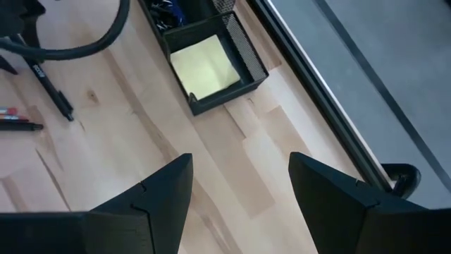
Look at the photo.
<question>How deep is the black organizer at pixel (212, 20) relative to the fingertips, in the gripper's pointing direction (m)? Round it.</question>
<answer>0.27 m</answer>
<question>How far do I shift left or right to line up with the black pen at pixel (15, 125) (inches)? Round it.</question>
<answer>10 in to the left</answer>
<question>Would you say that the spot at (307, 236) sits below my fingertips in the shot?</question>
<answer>yes</answer>
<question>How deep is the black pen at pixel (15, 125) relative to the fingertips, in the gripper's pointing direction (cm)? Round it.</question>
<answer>15 cm</answer>
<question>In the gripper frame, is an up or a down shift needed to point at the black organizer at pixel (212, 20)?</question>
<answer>up</answer>
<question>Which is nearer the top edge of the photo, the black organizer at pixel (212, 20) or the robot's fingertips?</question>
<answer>the black organizer at pixel (212, 20)</answer>
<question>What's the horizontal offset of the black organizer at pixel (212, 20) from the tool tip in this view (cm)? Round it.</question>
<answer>3 cm to the left</answer>
